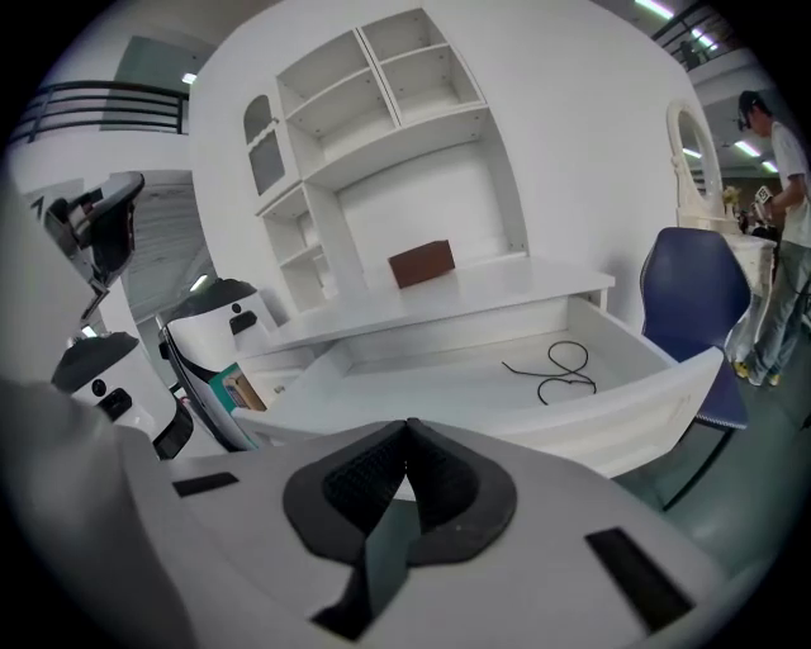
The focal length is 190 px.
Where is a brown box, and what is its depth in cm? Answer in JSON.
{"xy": [420, 264], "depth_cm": 57.7}
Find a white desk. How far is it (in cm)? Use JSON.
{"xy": [436, 304], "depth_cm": 32.5}
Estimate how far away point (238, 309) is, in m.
0.763
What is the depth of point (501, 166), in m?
0.496
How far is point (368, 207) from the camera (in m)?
0.787
